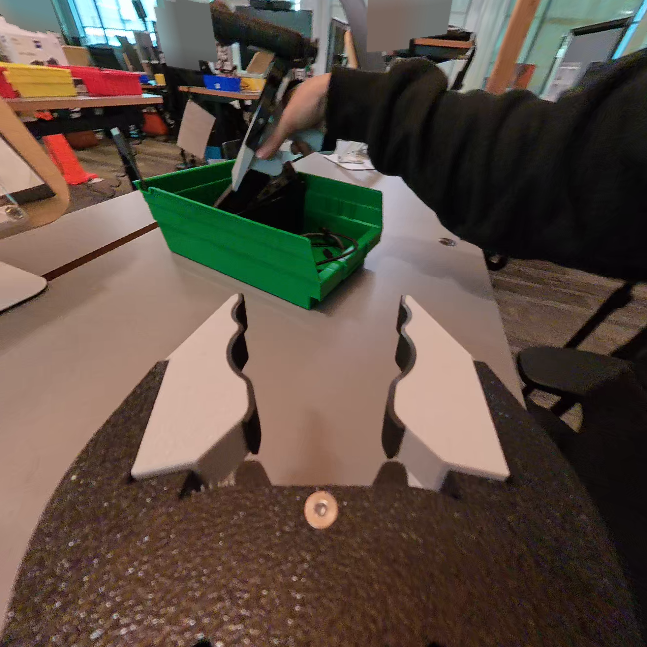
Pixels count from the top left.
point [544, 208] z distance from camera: 278 mm
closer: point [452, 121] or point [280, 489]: Point [280, 489]
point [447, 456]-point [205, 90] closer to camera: Point [447, 456]
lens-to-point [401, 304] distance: 125 mm
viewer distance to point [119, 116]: 1608 mm
